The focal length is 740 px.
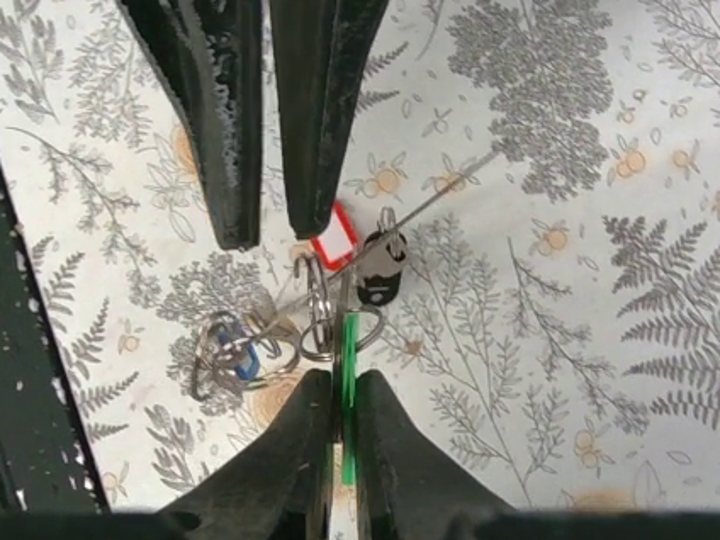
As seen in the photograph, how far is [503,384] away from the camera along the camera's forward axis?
38.3 centimetres

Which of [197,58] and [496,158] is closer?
[197,58]

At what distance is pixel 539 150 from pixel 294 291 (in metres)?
0.151

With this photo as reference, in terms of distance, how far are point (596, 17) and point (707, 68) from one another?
6.5cm

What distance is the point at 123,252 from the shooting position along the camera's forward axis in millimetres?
395

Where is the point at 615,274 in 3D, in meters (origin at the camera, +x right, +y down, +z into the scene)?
(0.135, 0.002, 0.389)

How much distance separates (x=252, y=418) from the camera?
383 mm

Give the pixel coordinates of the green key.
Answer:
(350,355)

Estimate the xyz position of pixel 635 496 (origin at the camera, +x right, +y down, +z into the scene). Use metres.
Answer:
(0.142, 0.117, 0.375)

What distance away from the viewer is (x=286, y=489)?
8.5 centimetres

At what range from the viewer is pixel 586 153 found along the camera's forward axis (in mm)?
397

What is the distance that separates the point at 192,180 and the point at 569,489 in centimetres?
25.7

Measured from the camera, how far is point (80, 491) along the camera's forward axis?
14.91 inches

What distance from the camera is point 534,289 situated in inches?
15.31

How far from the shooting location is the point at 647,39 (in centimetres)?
40.4

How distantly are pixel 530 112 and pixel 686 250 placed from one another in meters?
0.110

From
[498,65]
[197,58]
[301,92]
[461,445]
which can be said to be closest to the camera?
[197,58]

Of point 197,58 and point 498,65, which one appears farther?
point 498,65
